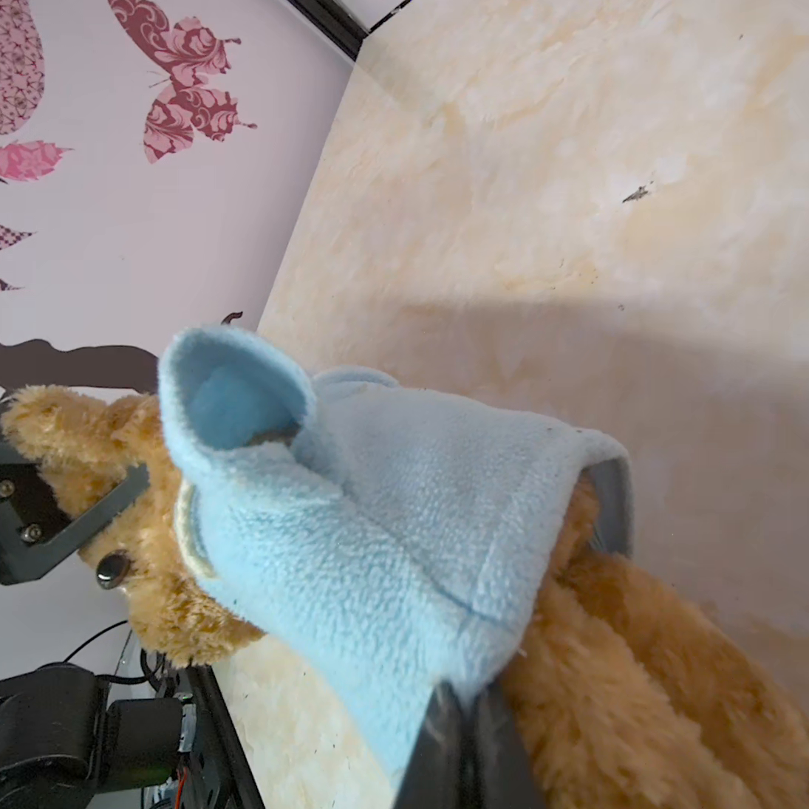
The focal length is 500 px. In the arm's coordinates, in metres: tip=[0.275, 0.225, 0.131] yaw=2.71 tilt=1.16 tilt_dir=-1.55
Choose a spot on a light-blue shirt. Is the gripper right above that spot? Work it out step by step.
Light-blue shirt: at (358, 538)
Going straight down, the gripper lands at: (459, 704)
Gap right in the picture ≈ -0.007 m
Gap up in the picture ≈ 0.028 m
Picture right, in the arm's axes = (cos(yaw), sin(yaw)) = (cos(2.71), sin(2.71)) = (-0.908, 0.418)
Picture up, in the arm's axes = (-sin(yaw), cos(yaw)) = (-0.418, -0.908)
Move = gap right × picture right + gap up × picture up = -0.007 × (-0.908, 0.418) + 0.028 × (-0.418, -0.908) = (-0.005, -0.028) m
Target = tip + move = (0.275, 0.225) + (-0.005, -0.028) = (0.270, 0.197) m
Length of the move = √((-0.005)² + (-0.028)²) = 0.028 m
Lined up (within 0.02 m)? 0.028 ≥ 0.02, so no
